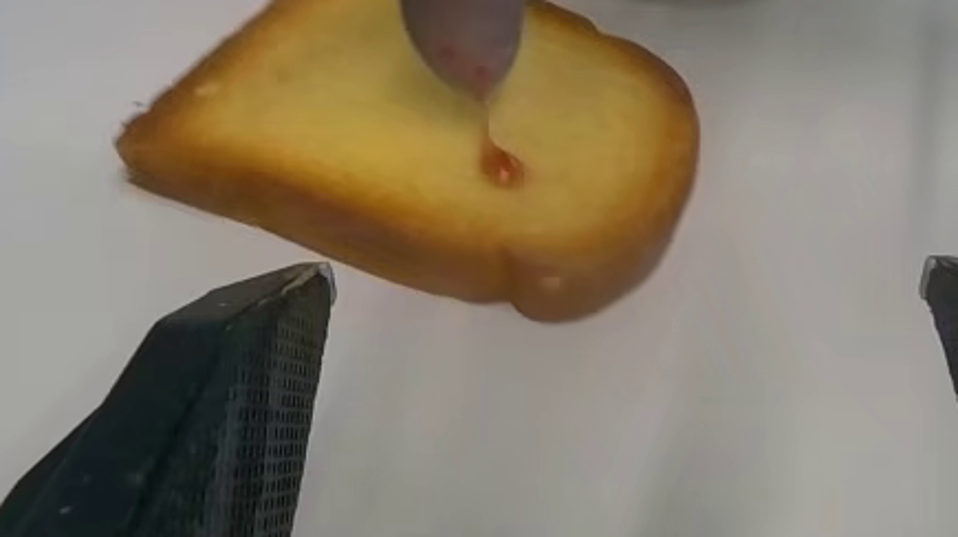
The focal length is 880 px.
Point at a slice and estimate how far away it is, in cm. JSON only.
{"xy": [311, 130], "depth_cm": 22.9}
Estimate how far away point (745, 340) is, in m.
0.225
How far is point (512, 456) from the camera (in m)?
0.196
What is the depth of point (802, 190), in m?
0.265
